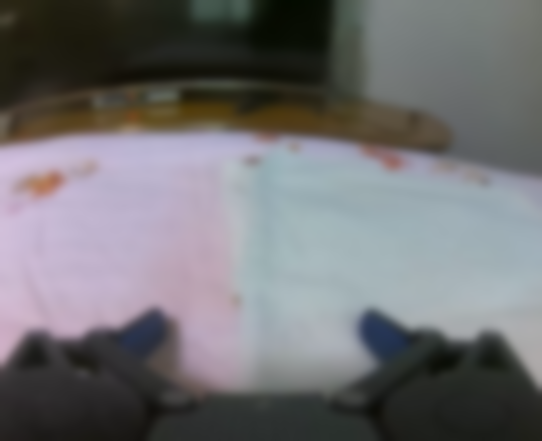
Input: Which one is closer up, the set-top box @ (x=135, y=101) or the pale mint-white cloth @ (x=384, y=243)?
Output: the pale mint-white cloth
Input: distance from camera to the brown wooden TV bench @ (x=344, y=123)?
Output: 709 mm
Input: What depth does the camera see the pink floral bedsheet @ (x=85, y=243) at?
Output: 179 mm
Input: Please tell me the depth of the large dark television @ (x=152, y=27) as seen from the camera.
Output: 627 mm
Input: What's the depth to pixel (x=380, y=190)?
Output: 273 mm
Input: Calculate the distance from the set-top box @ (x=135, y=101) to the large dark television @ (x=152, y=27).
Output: 223 mm
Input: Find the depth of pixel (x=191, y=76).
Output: 722 mm
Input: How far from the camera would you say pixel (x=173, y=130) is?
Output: 636 mm
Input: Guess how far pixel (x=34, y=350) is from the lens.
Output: 66 mm
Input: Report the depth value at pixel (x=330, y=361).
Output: 129 mm
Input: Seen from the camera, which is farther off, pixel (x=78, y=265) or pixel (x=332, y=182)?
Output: pixel (x=332, y=182)
